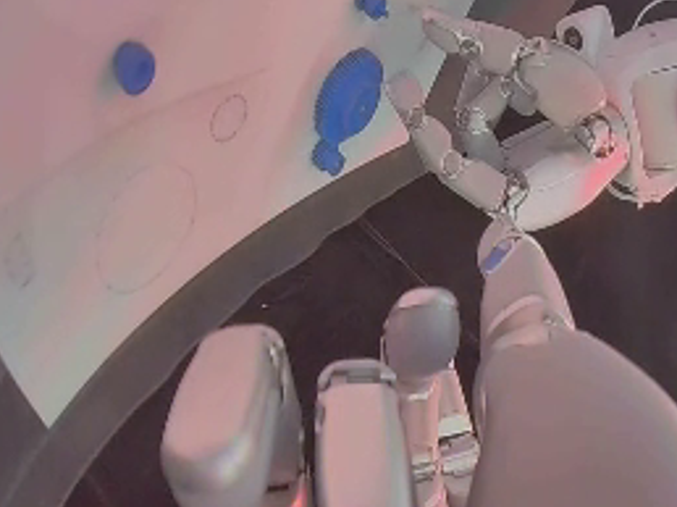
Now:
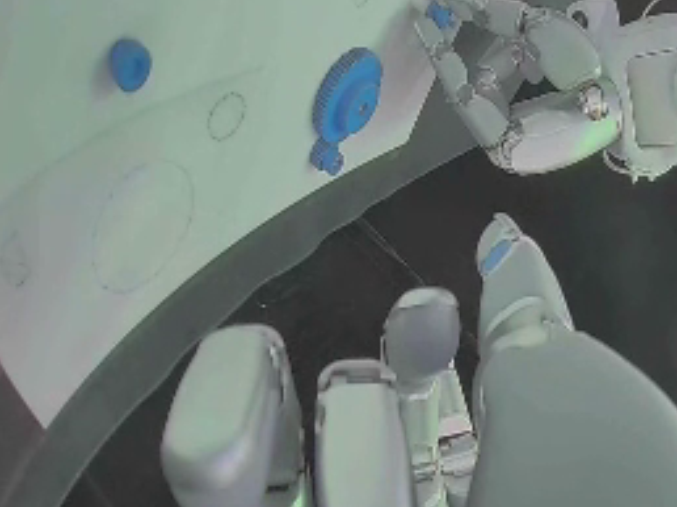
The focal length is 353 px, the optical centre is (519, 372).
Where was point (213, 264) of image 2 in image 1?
[216, 264]
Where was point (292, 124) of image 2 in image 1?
[294, 125]
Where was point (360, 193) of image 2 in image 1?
[361, 192]
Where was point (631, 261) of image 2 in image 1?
[630, 260]
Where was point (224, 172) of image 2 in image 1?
[227, 173]
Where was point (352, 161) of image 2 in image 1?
[354, 161]
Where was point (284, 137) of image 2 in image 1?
[286, 139]
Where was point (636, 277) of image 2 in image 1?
[636, 276]
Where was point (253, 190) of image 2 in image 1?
[255, 191]
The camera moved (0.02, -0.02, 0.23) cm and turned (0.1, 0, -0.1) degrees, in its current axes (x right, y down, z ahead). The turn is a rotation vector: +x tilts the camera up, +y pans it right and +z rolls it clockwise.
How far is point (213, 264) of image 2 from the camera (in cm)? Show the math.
Match in image 1: (216, 264)
Lens distortion: too large to triangulate
Depth by eye ~ 19.2 cm
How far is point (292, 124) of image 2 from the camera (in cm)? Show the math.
Match in image 1: (294, 125)
Lens distortion: too large to triangulate
Depth by eye ~ 18.4 cm
